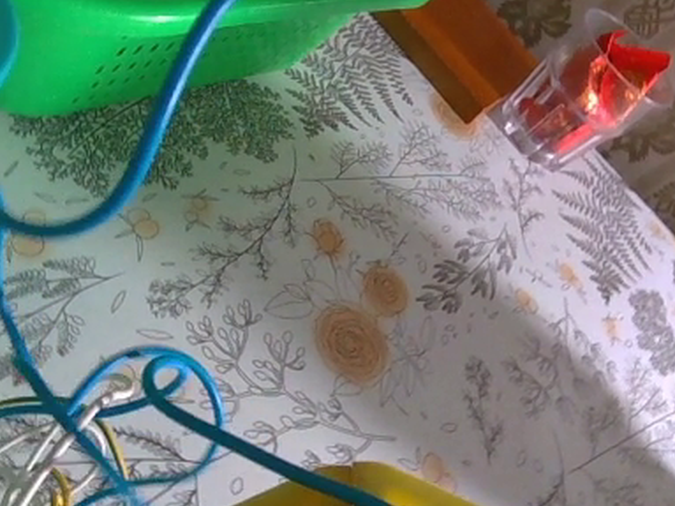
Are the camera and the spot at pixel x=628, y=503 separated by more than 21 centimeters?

Yes.

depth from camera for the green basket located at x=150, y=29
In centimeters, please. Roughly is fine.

The green basket located at x=150, y=29 sits about 21 centimeters away.

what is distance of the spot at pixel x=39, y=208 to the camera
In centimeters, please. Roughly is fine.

Depth: 26 centimeters.

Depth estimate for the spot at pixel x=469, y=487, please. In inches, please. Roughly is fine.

Somewhere near 12 inches.

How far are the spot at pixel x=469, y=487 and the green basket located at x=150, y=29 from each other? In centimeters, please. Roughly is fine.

Just about 23 centimeters.

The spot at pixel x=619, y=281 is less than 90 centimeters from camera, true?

Yes.

